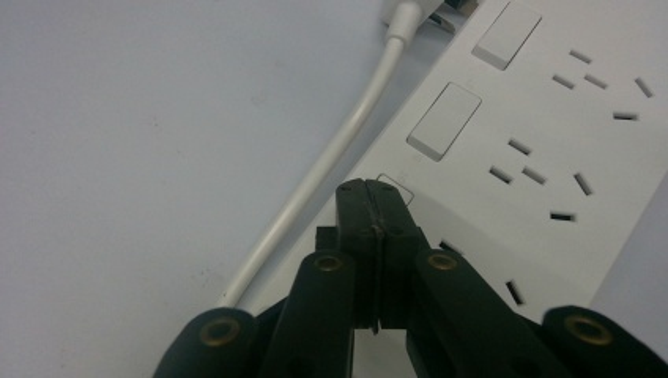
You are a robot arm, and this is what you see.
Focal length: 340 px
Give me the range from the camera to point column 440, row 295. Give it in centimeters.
around 6.3 centimeters
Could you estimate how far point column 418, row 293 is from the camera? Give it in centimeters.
around 7.0 centimeters
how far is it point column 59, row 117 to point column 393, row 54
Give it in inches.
around 6.3 inches
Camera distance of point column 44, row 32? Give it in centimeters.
around 18.0 centimeters
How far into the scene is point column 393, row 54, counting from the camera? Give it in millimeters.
around 135 millimeters
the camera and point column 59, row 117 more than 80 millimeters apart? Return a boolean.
true
